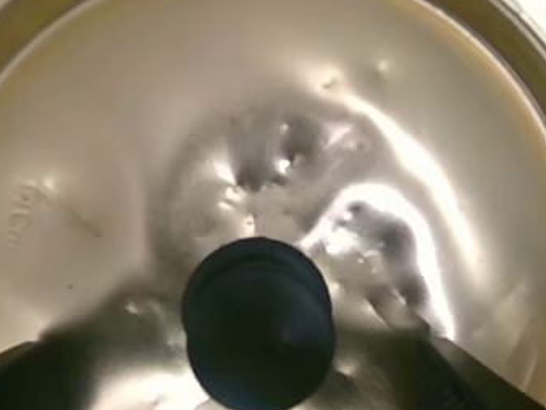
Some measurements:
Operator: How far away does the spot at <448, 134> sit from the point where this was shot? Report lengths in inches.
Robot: Looks like 4.8 inches.
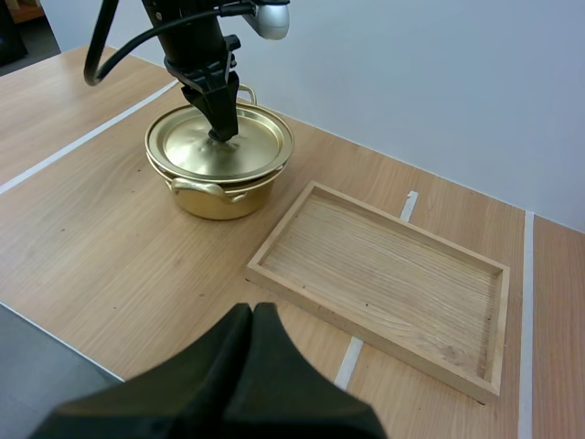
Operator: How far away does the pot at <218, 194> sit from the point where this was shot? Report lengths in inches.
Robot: Looks like 13.7 inches.
